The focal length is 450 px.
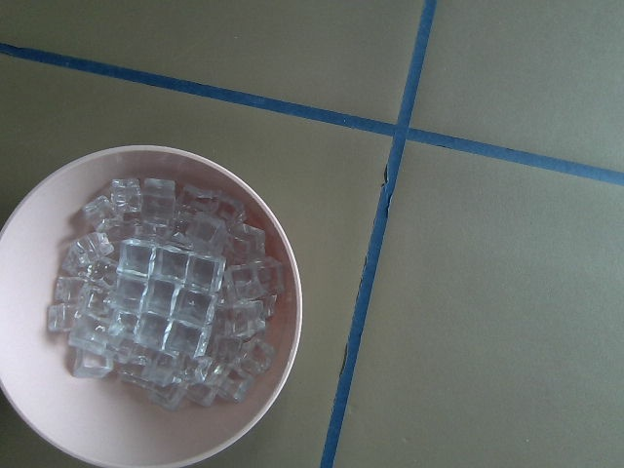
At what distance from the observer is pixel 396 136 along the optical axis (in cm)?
37.1

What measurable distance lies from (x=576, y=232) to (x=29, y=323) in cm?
41.8

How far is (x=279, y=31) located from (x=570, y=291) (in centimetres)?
32.0

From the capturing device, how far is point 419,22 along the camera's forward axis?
0.372m

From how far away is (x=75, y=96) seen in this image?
0.383 m

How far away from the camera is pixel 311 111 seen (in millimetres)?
374

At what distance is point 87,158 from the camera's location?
28.2 centimetres

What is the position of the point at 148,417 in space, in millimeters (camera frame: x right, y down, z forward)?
(-118, 132, 322)

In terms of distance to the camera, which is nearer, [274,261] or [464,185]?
[274,261]

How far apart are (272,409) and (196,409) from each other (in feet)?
0.233

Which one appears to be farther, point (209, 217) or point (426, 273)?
point (426, 273)

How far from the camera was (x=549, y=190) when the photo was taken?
365 millimetres

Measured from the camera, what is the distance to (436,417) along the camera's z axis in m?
0.364

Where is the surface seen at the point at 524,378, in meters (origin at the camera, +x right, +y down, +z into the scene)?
(0.170, 0.118, 0.363)

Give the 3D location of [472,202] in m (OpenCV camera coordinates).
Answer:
(0.130, -0.025, 0.367)

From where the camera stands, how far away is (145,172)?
31.5 cm

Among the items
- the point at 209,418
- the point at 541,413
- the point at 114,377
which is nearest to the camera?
the point at 209,418

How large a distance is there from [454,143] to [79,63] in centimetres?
32.3

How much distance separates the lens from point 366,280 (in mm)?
369

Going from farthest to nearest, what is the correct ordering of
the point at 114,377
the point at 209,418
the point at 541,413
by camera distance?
the point at 541,413, the point at 114,377, the point at 209,418

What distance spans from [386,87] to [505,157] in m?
0.113

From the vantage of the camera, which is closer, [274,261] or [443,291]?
[274,261]

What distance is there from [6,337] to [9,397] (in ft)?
0.126
